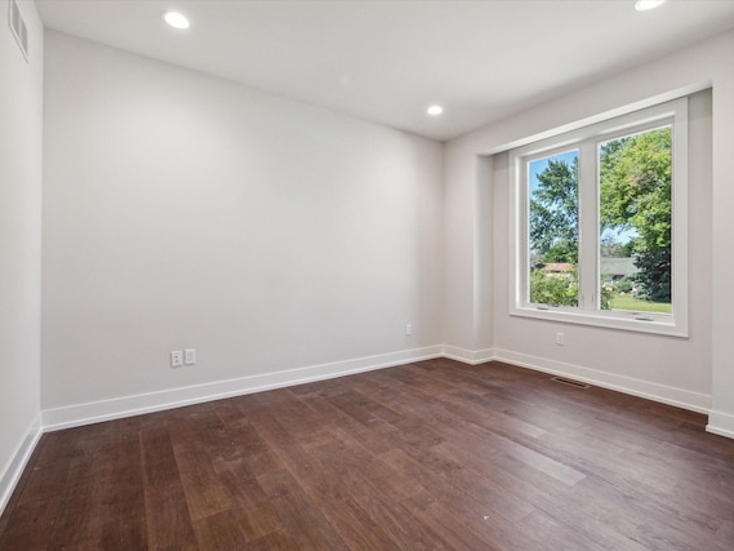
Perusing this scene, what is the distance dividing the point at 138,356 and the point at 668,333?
4321 mm

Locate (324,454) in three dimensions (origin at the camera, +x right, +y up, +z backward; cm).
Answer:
(-26, -110, -222)

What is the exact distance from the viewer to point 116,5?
7.67ft

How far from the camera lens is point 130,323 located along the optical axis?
2.84m

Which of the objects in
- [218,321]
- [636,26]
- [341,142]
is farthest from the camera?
[341,142]

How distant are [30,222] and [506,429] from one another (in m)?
3.40

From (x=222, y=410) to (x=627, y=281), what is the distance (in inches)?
149

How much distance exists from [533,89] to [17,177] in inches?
153

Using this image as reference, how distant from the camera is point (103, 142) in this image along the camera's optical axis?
274cm

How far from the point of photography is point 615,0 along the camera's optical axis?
218 cm

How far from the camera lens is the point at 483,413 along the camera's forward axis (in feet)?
9.25

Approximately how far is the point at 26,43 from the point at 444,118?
3.40 meters

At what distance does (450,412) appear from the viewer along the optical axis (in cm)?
286

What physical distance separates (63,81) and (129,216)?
992 mm

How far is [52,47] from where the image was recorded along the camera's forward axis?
2.58m

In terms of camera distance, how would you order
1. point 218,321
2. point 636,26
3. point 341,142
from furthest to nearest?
point 341,142, point 218,321, point 636,26

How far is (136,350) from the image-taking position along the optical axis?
2.86 metres

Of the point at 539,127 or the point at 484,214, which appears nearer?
the point at 539,127

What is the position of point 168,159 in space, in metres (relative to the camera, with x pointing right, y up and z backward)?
(-1.61, 0.94, -2.98)

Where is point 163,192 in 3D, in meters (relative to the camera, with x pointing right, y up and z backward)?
(-1.64, 0.66, -2.95)

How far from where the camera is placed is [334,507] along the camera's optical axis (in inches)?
67.8

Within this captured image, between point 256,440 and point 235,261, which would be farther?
point 235,261

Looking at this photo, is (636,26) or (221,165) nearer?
(636,26)
